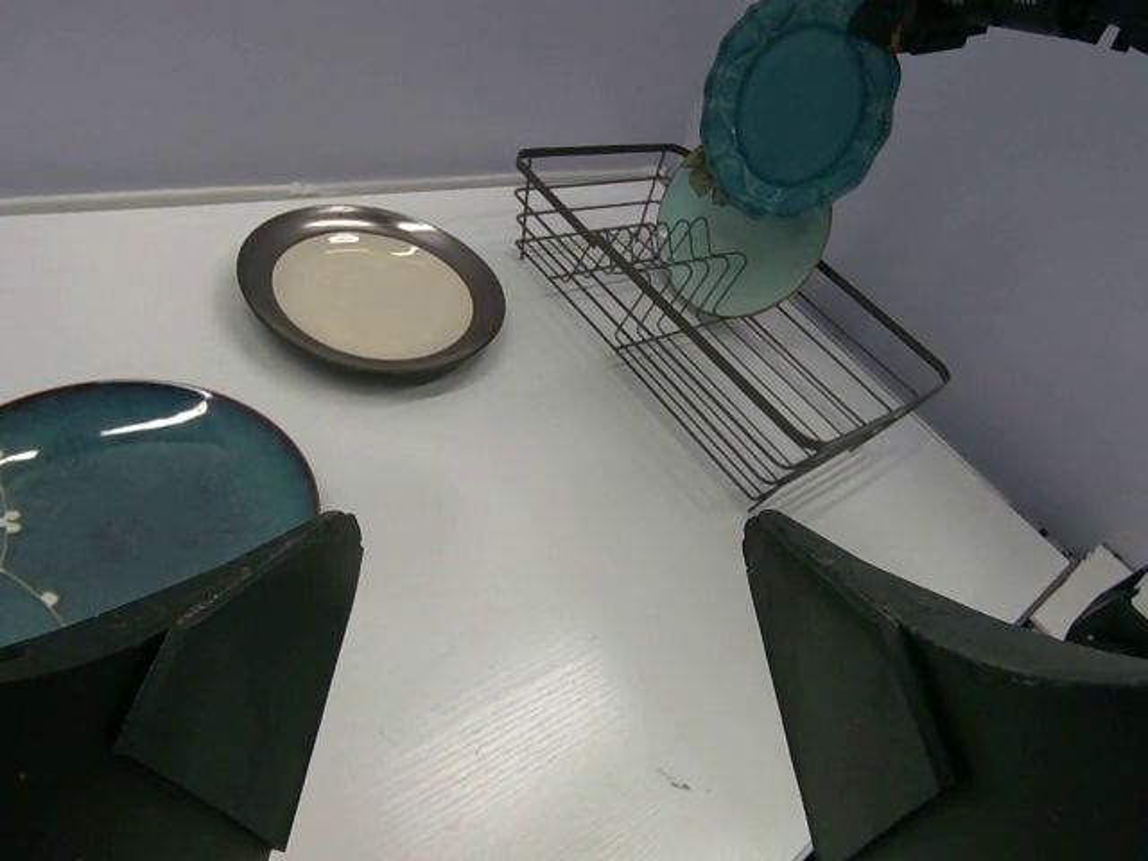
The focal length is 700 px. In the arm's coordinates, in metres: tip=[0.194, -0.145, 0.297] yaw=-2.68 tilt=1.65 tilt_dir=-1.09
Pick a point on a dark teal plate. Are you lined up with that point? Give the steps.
Dark teal plate: at (137, 485)
Where the gripper would land if lowered straight down: (387, 855)
Error right in the picture ~ -0.186 m
Error up in the picture ~ 0.184 m
Picture right, in the arm's axes = (cos(yaw), sin(yaw)) = (cos(-2.68), sin(-2.68)) = (-0.895, -0.445)
Picture up, in the arm's axes = (-sin(yaw), cos(yaw)) = (0.445, -0.895)
Move = error right * picture right + error up * picture up = -0.186 * (-0.895, -0.445) + 0.184 * (0.445, -0.895) = (0.248, -0.082) m
Target = tip + move = (0.194, -0.145) + (0.248, -0.082) = (0.442, -0.227) m
Distance to move = sqrt(0.248**2 + (-0.082)**2) = 0.261 m
Lined up (within 0.02 m)? 0.261 >= 0.02, so no
